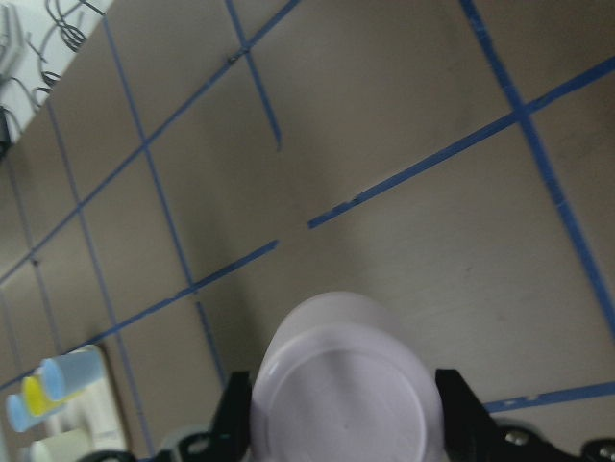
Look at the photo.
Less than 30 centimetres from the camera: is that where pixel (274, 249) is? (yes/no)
No.
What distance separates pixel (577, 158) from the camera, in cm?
About 36.5 centimetres.
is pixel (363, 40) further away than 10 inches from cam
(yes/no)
Yes.
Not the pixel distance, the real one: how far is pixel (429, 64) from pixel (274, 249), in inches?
About 11.0 inches.
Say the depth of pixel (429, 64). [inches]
About 16.8 inches.
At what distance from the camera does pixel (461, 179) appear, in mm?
About 420 millimetres.
